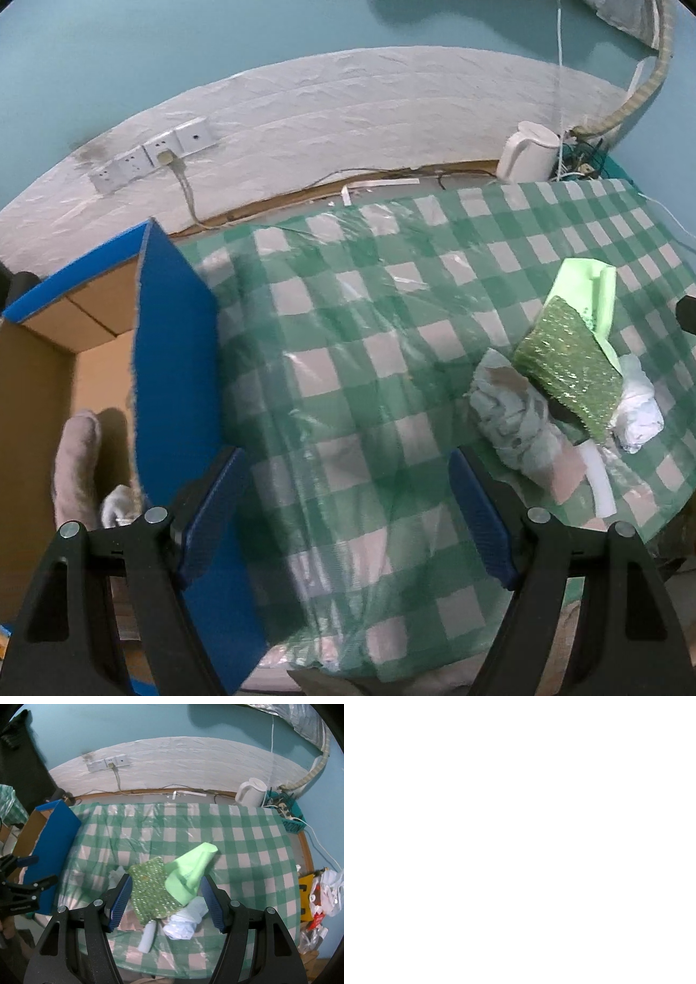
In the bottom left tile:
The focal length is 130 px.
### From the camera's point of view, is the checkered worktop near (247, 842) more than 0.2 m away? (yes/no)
Yes.

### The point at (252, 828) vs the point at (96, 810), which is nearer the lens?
The point at (252, 828).

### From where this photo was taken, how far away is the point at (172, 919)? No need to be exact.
Approximately 0.19 m.

